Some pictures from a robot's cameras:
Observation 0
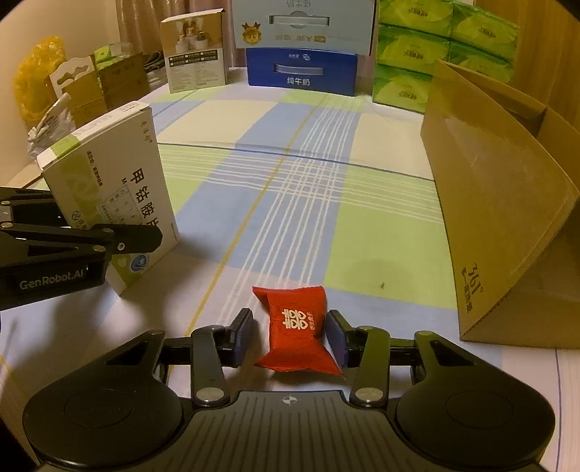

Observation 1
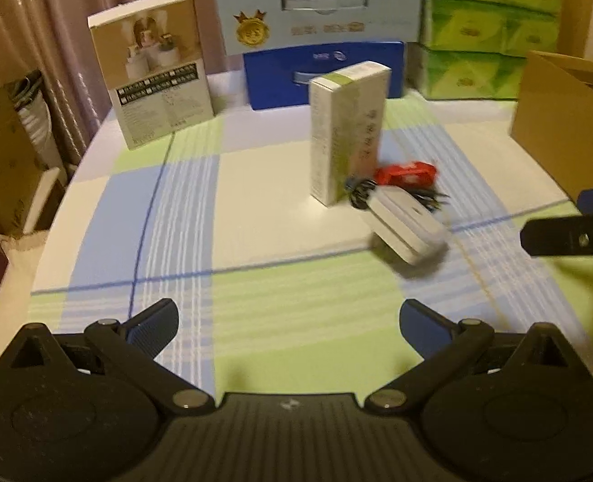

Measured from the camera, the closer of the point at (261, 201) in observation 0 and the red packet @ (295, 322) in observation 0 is the red packet @ (295, 322) in observation 0.
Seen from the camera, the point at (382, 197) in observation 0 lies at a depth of 26.3cm.
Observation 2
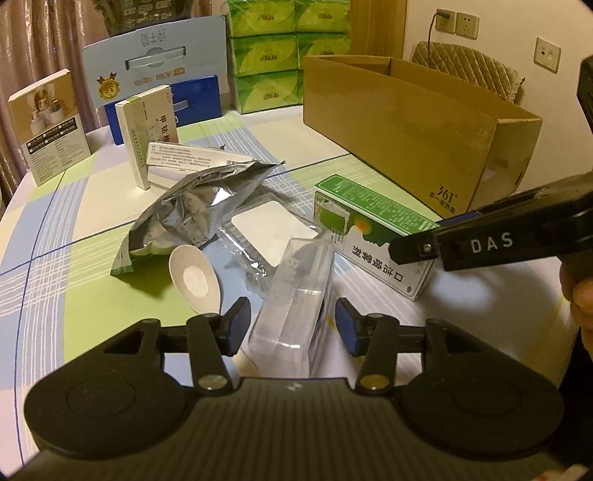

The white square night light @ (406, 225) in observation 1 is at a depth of 23.7cm.
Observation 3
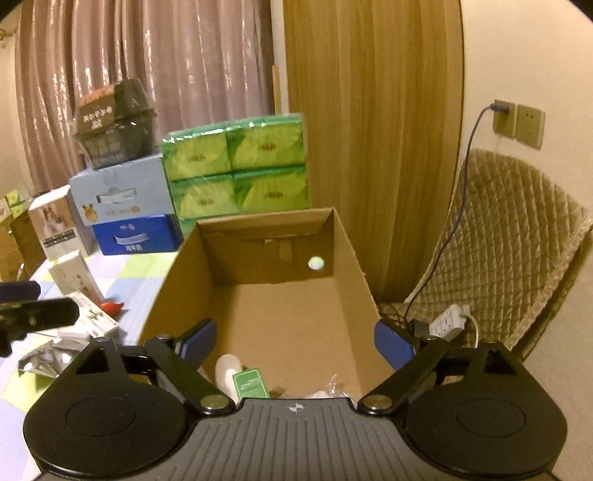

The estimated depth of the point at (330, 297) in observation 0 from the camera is 18.7cm.
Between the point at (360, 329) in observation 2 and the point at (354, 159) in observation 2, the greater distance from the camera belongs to the point at (354, 159) in observation 2.
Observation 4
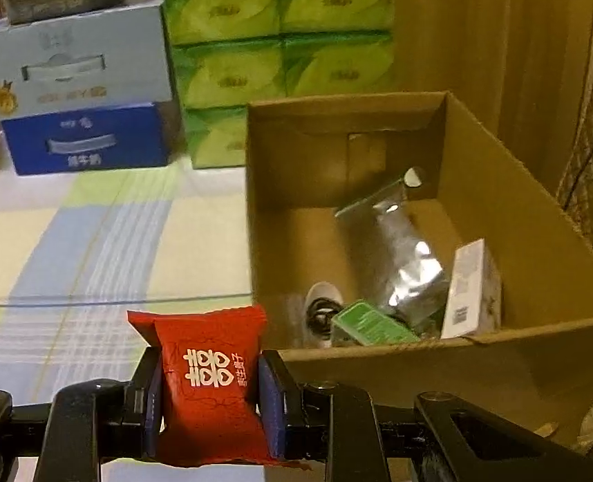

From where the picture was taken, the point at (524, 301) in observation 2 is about 19.9cm away.
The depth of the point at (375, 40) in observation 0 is 37.7cm.
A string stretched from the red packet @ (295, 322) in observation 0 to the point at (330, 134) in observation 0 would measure 29.9cm.
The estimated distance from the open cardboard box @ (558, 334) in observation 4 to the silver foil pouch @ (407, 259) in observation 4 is 18.5cm.
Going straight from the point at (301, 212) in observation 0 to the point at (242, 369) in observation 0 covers 14.8cm.
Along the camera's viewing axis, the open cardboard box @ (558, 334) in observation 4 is 24.2cm out.
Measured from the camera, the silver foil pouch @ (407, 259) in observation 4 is 41.8cm away.
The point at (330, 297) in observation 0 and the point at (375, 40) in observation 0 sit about 48.8cm from each other.
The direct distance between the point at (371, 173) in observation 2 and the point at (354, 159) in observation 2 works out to 4.1cm.
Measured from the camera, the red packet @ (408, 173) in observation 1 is 30.8cm away.
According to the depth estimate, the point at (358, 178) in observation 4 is 56.2cm from the camera.
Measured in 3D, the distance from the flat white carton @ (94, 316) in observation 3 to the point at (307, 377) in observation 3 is 35.2cm.
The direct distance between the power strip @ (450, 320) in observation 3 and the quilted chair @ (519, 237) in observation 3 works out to 27.3cm.
